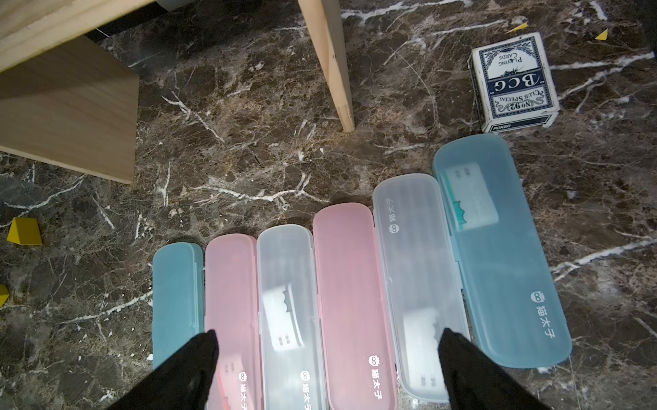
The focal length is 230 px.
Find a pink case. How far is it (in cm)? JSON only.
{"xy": [361, 378], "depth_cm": 24.4}
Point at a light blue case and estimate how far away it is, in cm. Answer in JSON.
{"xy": [512, 298], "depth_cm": 22.2}
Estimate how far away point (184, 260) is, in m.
0.33
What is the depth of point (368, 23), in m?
0.33
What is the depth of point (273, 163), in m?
0.34
